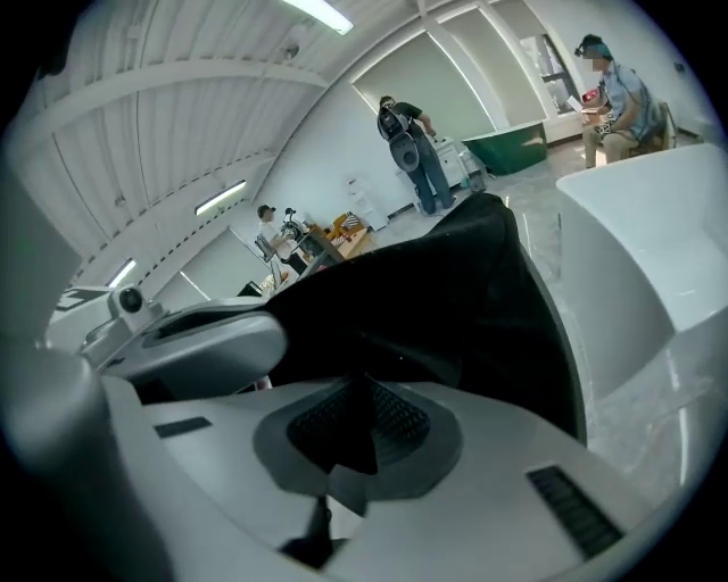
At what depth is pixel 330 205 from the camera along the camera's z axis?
3650mm

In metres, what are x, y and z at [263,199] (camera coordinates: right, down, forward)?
(-2.797, -2.412, 4.046)

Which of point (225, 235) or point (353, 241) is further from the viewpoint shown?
point (225, 235)

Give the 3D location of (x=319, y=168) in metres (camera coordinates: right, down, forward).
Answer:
(-0.949, -2.470, 3.119)

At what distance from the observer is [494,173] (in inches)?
76.07

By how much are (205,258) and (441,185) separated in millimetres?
5062

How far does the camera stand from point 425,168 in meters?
1.920

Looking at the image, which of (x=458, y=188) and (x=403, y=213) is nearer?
(x=458, y=188)

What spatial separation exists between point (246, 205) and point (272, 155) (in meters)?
1.851

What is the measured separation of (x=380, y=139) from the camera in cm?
245.2

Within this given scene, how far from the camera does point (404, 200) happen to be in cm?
311.3

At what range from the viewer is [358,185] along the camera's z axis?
2.996 m

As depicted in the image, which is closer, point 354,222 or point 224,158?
point 224,158

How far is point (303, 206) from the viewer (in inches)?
151.89

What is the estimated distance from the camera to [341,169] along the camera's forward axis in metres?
3.027

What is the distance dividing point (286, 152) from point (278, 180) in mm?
737

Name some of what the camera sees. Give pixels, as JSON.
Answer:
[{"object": "bag", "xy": [455, 297]}]

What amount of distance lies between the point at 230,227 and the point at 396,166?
427.0 centimetres
